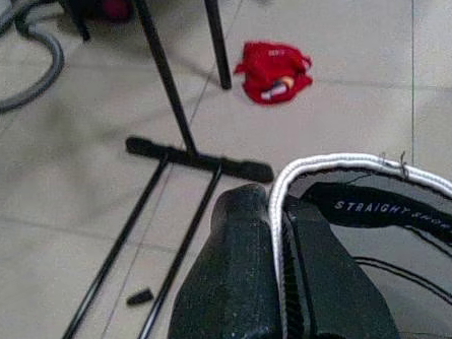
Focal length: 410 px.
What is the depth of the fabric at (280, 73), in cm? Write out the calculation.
Actual size ≈ 19.9 cm
Endpoints: (236, 73), (305, 73)
Size in the image = 305 − 236 = 69 px
Distance = focal length × actual size ÷ size in the image = 410 × 19.9 ÷ 69 = 118.2 cm
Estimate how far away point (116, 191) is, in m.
1.028
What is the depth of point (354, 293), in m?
0.065
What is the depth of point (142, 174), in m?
1.043
